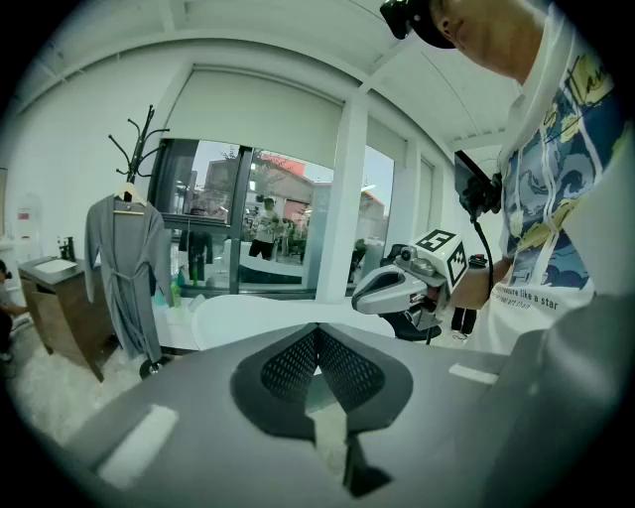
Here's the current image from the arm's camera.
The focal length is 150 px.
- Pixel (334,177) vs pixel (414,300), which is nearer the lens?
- pixel (414,300)
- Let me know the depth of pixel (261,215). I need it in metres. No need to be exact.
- approx. 1.2 m
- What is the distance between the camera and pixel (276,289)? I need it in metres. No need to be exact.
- approx. 1.4 m
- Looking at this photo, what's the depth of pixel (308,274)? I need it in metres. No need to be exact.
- approx. 1.6 m
